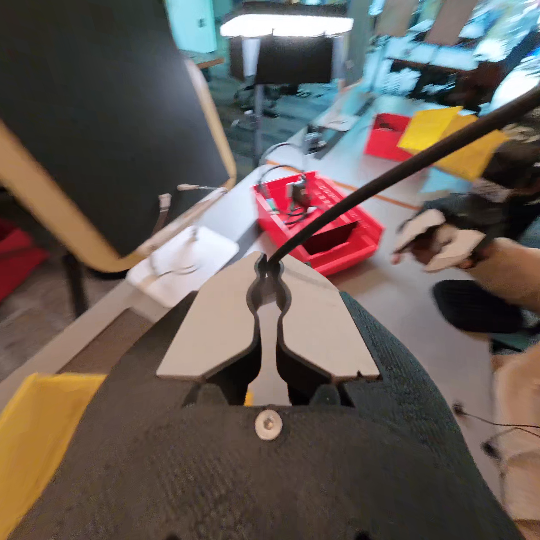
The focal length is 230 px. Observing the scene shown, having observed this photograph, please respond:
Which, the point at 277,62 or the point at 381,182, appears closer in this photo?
the point at 381,182

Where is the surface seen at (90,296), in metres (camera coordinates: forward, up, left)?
(1.281, -0.152, 1.017)

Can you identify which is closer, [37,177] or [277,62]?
[37,177]

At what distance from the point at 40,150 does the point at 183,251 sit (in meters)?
0.325

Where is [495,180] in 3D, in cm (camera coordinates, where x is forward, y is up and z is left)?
(29.3, 11.6, -29.2)

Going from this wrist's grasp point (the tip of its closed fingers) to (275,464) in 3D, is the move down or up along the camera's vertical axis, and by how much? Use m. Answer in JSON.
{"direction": "down", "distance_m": 0.047}

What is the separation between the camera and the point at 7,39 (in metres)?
0.231

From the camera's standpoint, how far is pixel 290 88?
3704 mm

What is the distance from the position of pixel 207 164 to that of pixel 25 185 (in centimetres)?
27.1

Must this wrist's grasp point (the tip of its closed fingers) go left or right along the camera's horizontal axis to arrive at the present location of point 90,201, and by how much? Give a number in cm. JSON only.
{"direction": "left", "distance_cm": 24.2}

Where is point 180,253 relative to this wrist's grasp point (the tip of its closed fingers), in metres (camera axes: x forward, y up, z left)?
(0.422, 0.033, 0.224)

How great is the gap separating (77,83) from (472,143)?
0.674 m

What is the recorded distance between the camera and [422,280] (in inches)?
22.11

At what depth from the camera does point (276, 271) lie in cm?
12.1

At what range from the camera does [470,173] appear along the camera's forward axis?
47.6 centimetres

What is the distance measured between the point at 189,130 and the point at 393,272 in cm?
54.8

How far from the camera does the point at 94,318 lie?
459 mm

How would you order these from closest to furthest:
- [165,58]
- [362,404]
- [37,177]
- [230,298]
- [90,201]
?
1. [362,404]
2. [230,298]
3. [37,177]
4. [90,201]
5. [165,58]

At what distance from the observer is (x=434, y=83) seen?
2.237 metres

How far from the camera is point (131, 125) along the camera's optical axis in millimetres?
332

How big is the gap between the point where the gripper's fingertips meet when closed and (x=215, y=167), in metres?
0.395

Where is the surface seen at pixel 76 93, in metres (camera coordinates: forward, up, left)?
(0.279, 0.218, 0.239)

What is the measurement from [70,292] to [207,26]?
632.8 cm

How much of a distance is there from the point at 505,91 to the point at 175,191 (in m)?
3.983

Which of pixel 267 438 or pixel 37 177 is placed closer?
pixel 267 438

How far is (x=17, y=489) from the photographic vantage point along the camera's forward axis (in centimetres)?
28.1

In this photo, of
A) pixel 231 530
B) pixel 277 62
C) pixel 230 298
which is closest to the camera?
pixel 231 530
